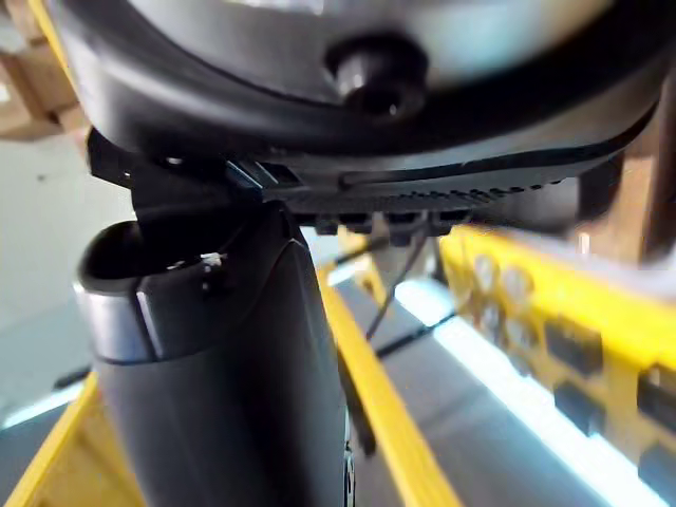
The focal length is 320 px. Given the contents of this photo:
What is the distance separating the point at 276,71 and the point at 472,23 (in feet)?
0.083

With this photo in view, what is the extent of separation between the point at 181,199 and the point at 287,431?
4.9cm

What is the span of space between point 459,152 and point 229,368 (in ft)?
0.168

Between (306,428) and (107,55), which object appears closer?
(107,55)

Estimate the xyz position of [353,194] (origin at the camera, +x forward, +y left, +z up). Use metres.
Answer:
(0.068, -0.002, 0.014)

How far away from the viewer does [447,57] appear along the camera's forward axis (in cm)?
4.2

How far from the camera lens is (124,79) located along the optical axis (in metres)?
0.043

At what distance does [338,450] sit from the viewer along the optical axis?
0.083 meters

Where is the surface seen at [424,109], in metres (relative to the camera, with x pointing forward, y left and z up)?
(0.047, -0.012, 0.022)

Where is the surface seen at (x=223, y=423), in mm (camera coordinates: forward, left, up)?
(54, 21, -28)

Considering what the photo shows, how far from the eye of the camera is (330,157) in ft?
0.169

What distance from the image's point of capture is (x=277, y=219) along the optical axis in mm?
65

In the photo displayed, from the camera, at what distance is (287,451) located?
0.208 ft

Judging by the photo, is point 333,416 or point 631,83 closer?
point 631,83

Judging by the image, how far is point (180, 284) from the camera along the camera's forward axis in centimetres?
4.9

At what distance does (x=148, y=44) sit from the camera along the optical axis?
0.040 meters

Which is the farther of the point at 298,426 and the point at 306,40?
the point at 298,426

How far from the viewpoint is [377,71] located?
3.9 centimetres

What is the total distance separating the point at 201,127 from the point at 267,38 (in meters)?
0.016

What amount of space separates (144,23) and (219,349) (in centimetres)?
4.6

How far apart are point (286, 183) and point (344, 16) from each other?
30 mm
